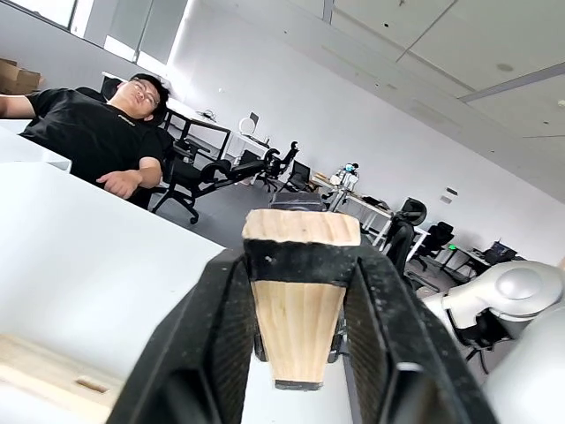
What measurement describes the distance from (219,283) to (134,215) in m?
0.653

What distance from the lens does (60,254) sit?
40.9 cm

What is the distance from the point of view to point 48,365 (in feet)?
0.851

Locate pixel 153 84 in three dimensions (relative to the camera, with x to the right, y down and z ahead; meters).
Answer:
(-0.727, -0.760, 1.404)

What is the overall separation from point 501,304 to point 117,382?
448 mm

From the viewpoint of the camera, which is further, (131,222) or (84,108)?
(84,108)

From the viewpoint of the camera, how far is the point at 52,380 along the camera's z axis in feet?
0.825

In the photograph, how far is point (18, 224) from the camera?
1.385 ft

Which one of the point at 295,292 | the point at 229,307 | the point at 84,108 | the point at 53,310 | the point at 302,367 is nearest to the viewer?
the point at 229,307

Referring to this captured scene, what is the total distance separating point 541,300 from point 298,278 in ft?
1.194

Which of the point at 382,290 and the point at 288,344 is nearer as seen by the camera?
the point at 382,290

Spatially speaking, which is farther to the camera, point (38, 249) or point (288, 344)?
point (38, 249)

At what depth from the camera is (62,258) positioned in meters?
0.403

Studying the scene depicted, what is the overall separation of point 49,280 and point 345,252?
0.446 m

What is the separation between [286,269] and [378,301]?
30mm

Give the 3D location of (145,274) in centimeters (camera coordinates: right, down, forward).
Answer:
(-25.0, 7.5, 45.7)

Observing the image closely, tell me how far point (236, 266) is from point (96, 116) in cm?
144.5

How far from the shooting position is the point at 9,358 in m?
0.251

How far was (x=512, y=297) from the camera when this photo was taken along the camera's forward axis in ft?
1.066

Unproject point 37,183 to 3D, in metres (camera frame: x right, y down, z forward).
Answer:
(-0.520, -0.095, 0.546)

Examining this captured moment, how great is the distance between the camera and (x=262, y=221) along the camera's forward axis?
84 mm

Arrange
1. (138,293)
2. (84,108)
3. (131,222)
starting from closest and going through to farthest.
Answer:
(138,293) → (131,222) → (84,108)

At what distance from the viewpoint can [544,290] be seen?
0.307 m
